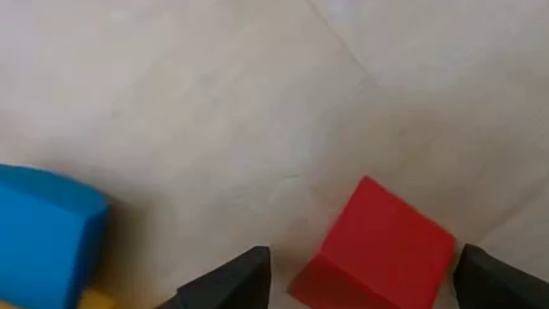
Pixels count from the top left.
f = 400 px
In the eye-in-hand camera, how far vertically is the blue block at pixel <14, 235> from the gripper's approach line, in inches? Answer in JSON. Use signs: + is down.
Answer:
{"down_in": -0.5}
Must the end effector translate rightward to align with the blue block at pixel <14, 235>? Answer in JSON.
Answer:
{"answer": false}
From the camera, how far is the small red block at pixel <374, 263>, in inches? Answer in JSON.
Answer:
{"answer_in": 3.7}
